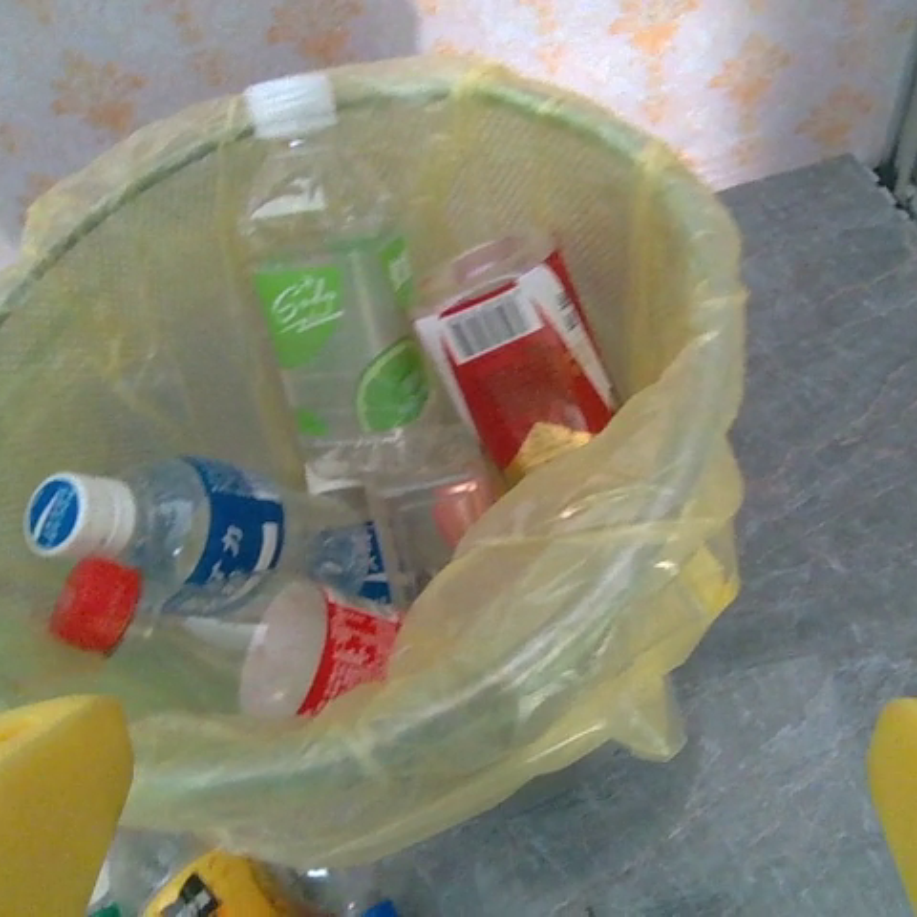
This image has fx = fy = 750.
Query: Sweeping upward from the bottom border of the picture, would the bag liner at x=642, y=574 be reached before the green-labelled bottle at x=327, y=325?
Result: yes
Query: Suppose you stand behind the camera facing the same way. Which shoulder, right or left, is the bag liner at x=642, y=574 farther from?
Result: left
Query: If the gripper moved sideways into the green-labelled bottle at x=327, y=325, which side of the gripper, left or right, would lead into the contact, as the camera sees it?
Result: left
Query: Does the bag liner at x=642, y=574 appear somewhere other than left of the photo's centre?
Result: yes
